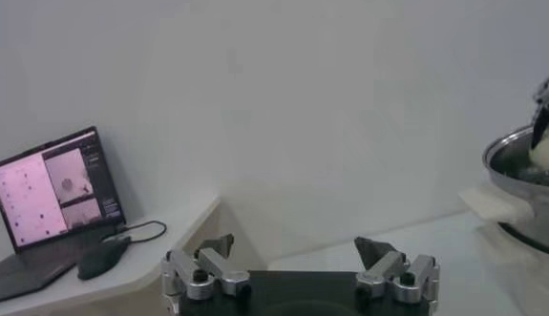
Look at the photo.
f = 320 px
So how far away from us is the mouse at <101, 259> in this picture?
53.3 centimetres.
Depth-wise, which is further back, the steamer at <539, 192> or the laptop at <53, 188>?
I think the laptop.
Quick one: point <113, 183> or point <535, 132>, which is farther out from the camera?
Point <113, 183> lies farther out.
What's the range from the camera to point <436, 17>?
Looks like 62.3 centimetres.
